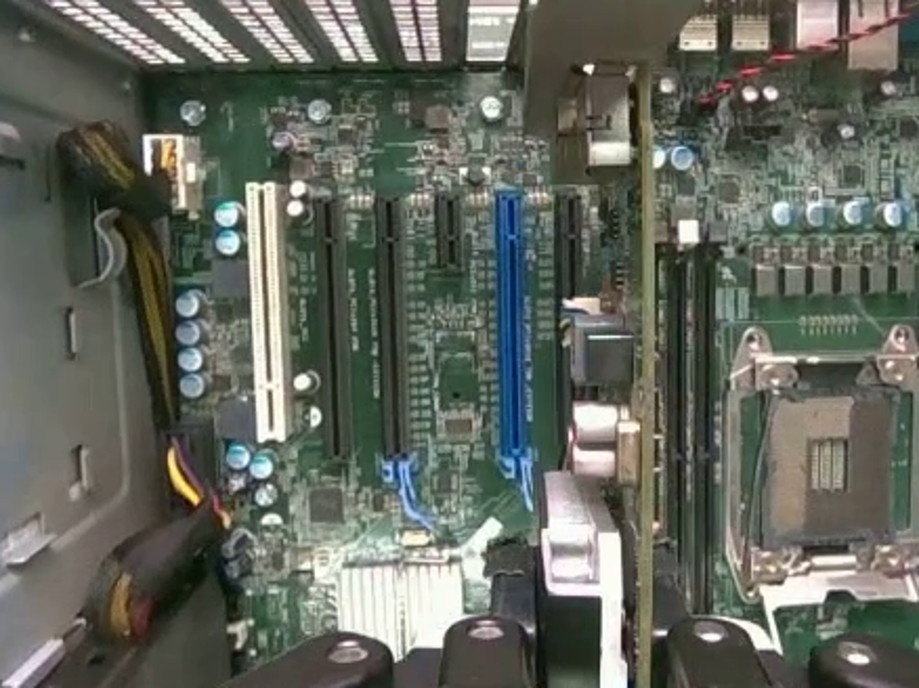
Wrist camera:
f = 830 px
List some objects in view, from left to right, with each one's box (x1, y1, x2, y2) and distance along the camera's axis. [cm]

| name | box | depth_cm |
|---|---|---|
| black cable bundle | [57, 122, 178, 430] | 20.9 |
| black cable bundle | [82, 501, 225, 642] | 21.8 |

